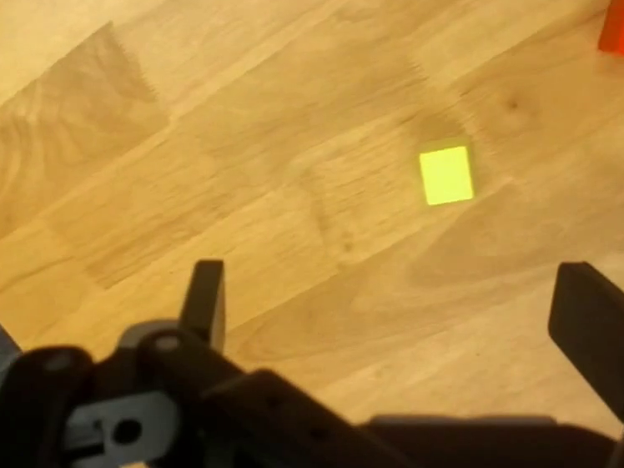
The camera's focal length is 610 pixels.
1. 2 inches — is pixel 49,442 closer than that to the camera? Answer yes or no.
No.
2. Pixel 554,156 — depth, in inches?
About 15.7 inches.
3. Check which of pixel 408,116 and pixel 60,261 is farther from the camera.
Pixel 60,261.
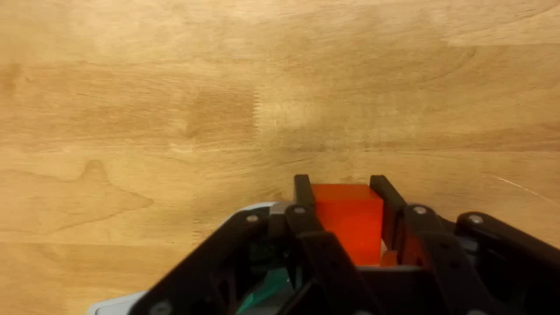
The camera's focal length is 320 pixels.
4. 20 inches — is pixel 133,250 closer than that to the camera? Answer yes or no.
Yes.
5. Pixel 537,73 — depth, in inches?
About 8.9 inches.
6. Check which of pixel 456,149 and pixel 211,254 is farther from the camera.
Pixel 456,149.
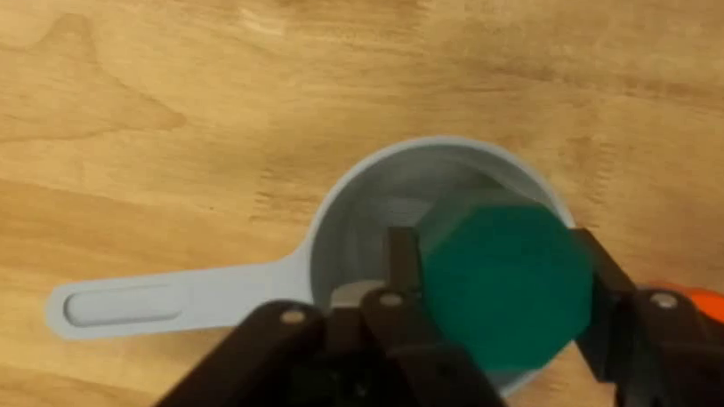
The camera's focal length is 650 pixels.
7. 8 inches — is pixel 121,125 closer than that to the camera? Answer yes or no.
No.
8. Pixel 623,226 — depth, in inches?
About 10.0 inches.
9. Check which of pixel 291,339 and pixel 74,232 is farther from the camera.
Pixel 74,232.
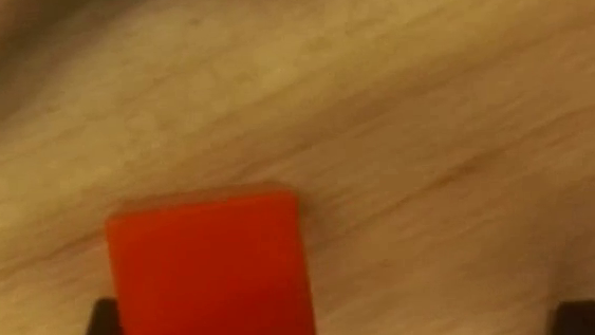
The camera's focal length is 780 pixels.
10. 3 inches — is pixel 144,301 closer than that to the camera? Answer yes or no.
No.
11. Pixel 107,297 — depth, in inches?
About 6.0 inches.
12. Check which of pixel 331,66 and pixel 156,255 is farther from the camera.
Pixel 331,66.
